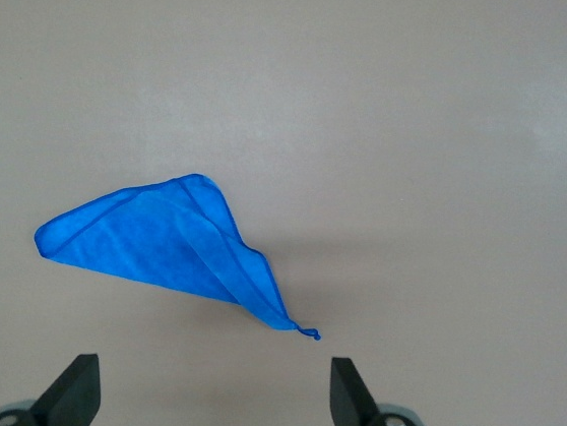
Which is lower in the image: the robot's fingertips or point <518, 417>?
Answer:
Point <518, 417>
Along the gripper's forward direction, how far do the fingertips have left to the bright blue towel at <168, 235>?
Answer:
About 0.38 metres
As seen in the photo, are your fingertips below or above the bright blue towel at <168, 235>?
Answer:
Below
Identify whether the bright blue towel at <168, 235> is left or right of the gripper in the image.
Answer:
Left
